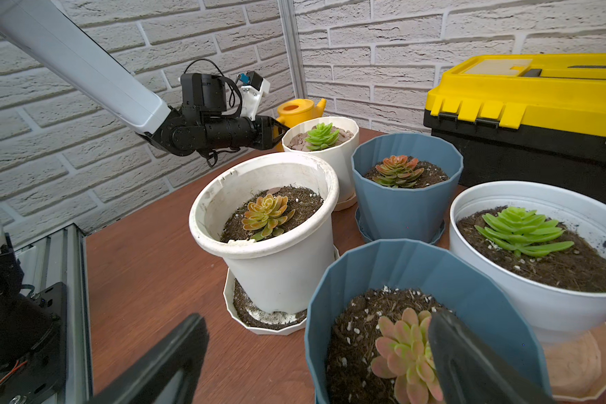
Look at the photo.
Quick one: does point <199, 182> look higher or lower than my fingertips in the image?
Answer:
Higher
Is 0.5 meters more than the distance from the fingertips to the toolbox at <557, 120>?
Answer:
Yes
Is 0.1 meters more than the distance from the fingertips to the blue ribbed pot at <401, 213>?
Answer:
No
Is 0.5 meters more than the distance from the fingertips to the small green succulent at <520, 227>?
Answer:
Yes
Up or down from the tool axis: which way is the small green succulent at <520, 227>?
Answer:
Down
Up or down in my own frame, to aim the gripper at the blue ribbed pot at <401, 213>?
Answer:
Down
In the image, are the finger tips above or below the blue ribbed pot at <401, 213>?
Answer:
Below
